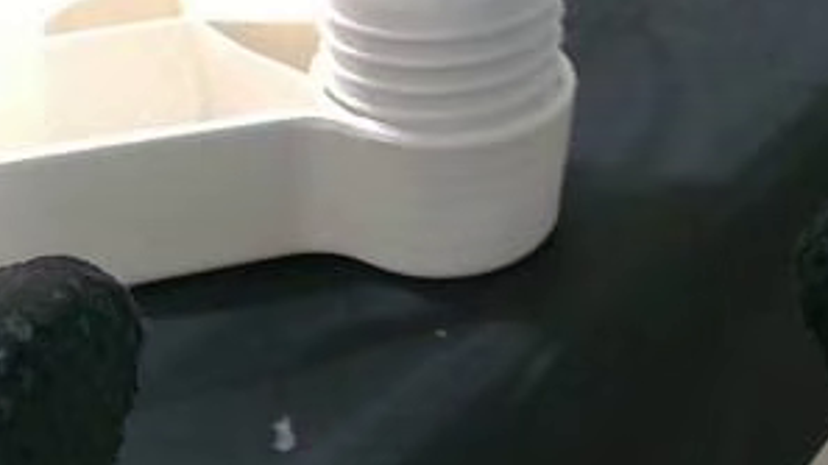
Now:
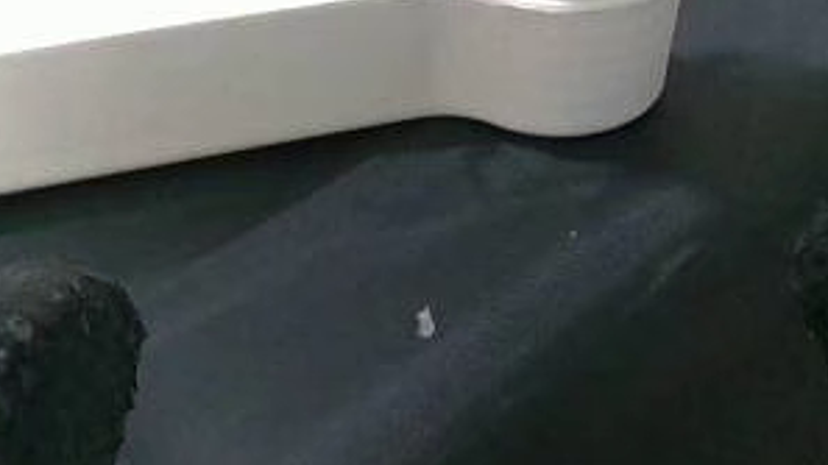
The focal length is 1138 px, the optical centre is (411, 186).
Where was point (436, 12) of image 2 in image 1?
[301, 144]
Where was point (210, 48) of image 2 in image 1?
[67, 185]
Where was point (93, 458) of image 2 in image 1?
on the gripper
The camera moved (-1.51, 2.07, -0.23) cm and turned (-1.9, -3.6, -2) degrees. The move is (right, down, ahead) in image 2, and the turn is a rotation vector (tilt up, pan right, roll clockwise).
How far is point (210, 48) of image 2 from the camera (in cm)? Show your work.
Same point in image 1: (67, 185)
Lens distortion: small
With the camera's turn undone = (67, 185) rotated by (1.9, 3.6, 2) degrees = (144, 137)
Disparity in y = 137 − 48 = 89 px
Pixels from centre = 137 − 186 = -49 px
Depth = (focal length × move down − pixels from centre × move ahead) ÷ disparity = (1138 × 2.07 − (-49) × (-0.23)) ÷ 89 = (2355.66 − 11.27) ÷ 89 = 2344.39 ÷ 89 = 26.3 cm
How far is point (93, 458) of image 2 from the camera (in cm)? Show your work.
Same point in image 1: it moves with the camera, so can't triangulate
Depth ≈ 8.9 cm
